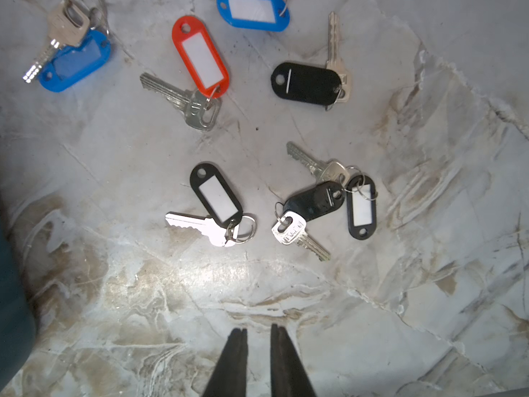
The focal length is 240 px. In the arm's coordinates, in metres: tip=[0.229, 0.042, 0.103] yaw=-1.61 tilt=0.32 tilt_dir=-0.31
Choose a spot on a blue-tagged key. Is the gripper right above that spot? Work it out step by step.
Blue-tagged key: pixel (251, 9)
Going straight down, the gripper lands at: (251, 252)
Gap right in the image: about 0.000 m
Gap up in the image: about 0.149 m
Image right, in the arm's axes = (cos(yaw), sin(yaw)) = (cos(-1.61), sin(-1.61)) = (-0.039, -0.999)
Image up, in the arm's axes = (-sin(yaw), cos(yaw)) = (0.999, -0.039)
Move = gap right * image right + gap up * image up = 0.000 * (-0.039, -0.999) + 0.149 * (0.999, -0.039) = (0.149, -0.006) m
Goal = tip + move = (0.229, 0.042) + (0.149, -0.006) = (0.378, 0.036) m
Distance to move = sqrt(0.149^2 + (-0.006)^2) = 0.149 m
Lined up (within 0.02 m)? 0.149 >= 0.02, so no
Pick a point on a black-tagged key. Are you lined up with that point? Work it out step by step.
Black-tagged key: pixel (302, 82)
Going straight down, the gripper lands at: (251, 252)
Gap right in the image: about 0.035 m
Gap up in the image: about 0.114 m
Image right, in the arm's axes = (cos(yaw), sin(yaw)) = (cos(-1.61), sin(-1.61)) = (-0.039, -0.999)
Image up, in the arm's axes = (-sin(yaw), cos(yaw)) = (0.999, -0.039)
Move = gap right * image right + gap up * image up = 0.035 * (-0.039, -0.999) + 0.114 * (0.999, -0.039) = (0.113, -0.039) m
Goal = tip + move = (0.229, 0.042) + (0.113, -0.039) = (0.342, 0.003) m
Distance to move = sqrt(0.113^2 + (-0.039)^2) = 0.120 m
Lined up (within 0.02 m)? 0.120 >= 0.02, so no
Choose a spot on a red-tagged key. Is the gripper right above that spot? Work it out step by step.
Red-tagged key: pixel (191, 39)
Going straight down, the gripper lands at: (251, 252)
Gap right in the image: about -0.037 m
Gap up in the image: about 0.136 m
Image right, in the arm's axes = (cos(yaw), sin(yaw)) = (cos(-1.61), sin(-1.61)) = (-0.039, -0.999)
Image up, in the arm's axes = (-sin(yaw), cos(yaw)) = (0.999, -0.039)
Move = gap right * image right + gap up * image up = -0.037 * (-0.039, -0.999) + 0.136 * (0.999, -0.039) = (0.137, 0.032) m
Goal = tip + move = (0.229, 0.042) + (0.137, 0.032) = (0.366, 0.074) m
Distance to move = sqrt(0.137^2 + 0.032^2) = 0.141 m
Lined up (within 0.02 m)? 0.141 >= 0.02, so no
